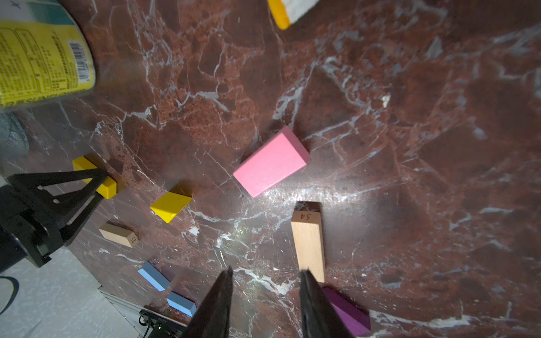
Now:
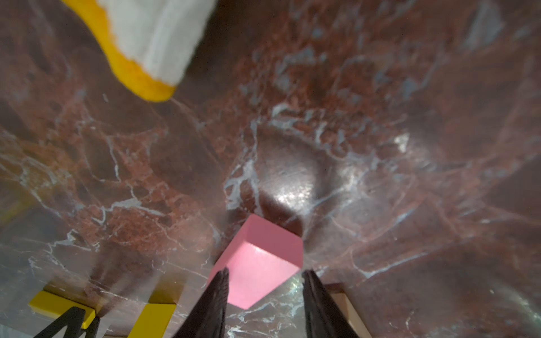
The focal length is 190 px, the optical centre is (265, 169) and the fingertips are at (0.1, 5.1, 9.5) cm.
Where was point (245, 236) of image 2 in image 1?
[282, 131]
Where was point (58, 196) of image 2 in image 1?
[162, 75]
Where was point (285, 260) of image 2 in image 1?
[298, 155]
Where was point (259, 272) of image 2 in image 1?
[275, 164]
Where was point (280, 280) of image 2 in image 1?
[286, 174]
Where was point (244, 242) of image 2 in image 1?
[278, 138]
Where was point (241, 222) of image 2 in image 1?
[276, 131]
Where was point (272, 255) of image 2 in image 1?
[293, 149]
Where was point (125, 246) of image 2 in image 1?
[185, 130]
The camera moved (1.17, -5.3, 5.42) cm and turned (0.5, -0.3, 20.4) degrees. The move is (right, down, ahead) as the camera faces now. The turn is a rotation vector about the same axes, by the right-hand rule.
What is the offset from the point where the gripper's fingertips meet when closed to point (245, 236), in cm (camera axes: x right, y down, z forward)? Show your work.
Match in image 1: (282, 131)
Lens distortion: small
Without the rotation = (282, 131) rotated by (-0.5, 0.3, -20.4) degrees = (269, 129)
Parallax in y = 129 - 236 = -107 px
Pixels from centre = 129 - 169 = -40 px
Depth = (focal length * move down - pixels from centre * move ahead) / parallax = (190 * (-5.3) - (-40) * 5.42) / (-107) = (-1007 - (-216.8)) / (-107) = -790.2 / (-107) = 7.4 cm
Right of the camera ~ -0.8 cm
Down from the camera ~ 2.4 cm
Offset = (right, down, depth) - fingertips = (-0.8, 2.4, 7.4) - (0.1, 5.1, 9.5) = (-0.9, -2.7, -2.1) cm
Between the fingers? no
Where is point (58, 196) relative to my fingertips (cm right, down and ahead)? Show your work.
Match in image 1: (162, 75)
Lens distortion: small
Without the rotation = (162, 75) rotated by (-0.5, 0.3, -20.4) degrees = (138, 119)
Parallax in x = 138 - 58 = 80 px
Pixels from centre = 138 - 265 = -127 px
Depth = (focal length * move right - pixels from centre * move ahead) / parallax = (190 * 1.17 - (-127) * 5.42) / 80 = (222.3 - (-688.34)) / 80 = 910.64 / 80 = 11.4 cm
Right of the camera = (x - centre x) * depth / focal length = (58 - 265) * 11.4 / 190 = -12.4 cm
Down from the camera = (y - centre y) * depth / focal length = (196 - 169) * 11.4 / 190 = 1.6 cm
Offset = (right, down, depth) - fingertips = (-12.4, 1.6, 11.4) - (0.1, 5.1, 9.5) = (-12.5, -3.5, 1.9) cm
Between the fingers? no
